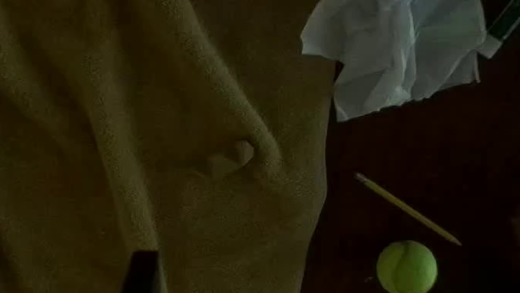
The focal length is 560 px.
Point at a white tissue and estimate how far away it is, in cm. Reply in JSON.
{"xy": [401, 28], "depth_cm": 49.1}
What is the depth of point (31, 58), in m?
0.49
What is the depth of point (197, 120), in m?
0.54
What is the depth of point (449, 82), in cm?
53.5
